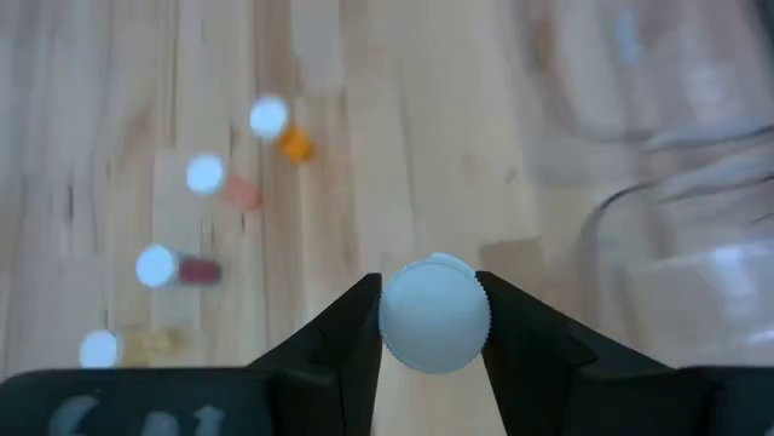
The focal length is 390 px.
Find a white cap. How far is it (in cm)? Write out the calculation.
Location: (434, 311)
Endpoints: (411, 263), (456, 368)
Span in pixels = √((456 − 411)² + (368 − 263)²) = 114 px
Real span ≈ 2.5 cm
Depth = focal length × real span ÷ span in pixels = 390 × 2.5 ÷ 114 = 8.6 cm
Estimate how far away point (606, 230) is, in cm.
27.7
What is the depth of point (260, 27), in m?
0.354
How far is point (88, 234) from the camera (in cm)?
33.4
